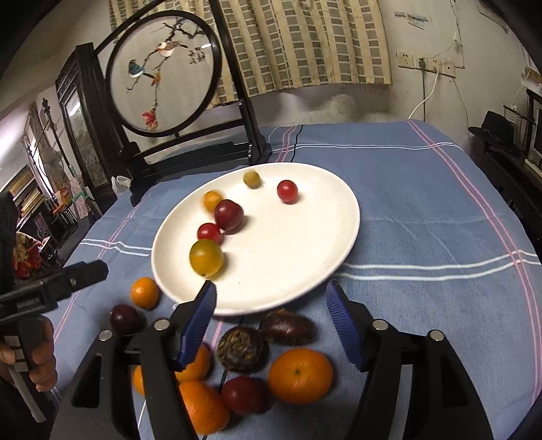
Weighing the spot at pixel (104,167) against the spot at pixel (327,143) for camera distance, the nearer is the spot at pixel (327,143).
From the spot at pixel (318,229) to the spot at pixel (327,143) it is 0.28 metres.
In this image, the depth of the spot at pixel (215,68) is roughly 0.29 metres.
